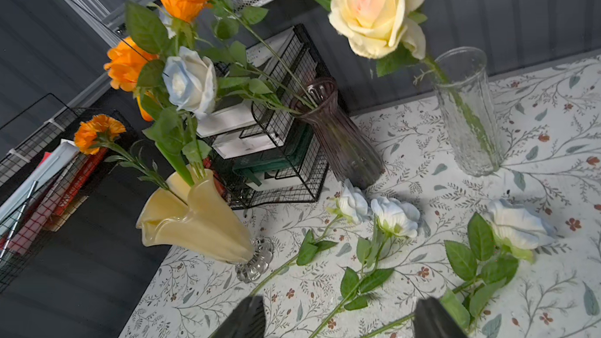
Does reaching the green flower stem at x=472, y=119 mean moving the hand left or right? right
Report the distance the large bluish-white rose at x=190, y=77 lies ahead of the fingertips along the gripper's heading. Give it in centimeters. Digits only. 29.1
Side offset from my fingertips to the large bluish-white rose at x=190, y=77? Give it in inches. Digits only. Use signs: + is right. -7.4
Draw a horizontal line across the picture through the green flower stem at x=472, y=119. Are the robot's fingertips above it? no
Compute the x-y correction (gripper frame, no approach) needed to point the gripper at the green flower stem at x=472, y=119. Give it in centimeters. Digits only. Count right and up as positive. [18.7, -7.2]
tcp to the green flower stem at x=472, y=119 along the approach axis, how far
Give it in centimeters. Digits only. 33.5
